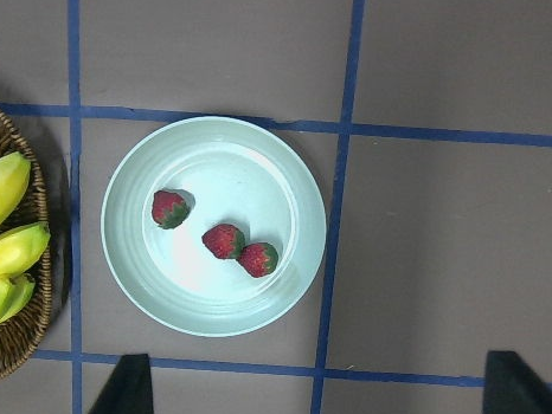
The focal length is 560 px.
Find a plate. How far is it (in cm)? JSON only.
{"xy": [138, 278], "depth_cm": 50.3}
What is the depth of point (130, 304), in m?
0.528
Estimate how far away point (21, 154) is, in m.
0.452
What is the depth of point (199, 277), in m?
0.513
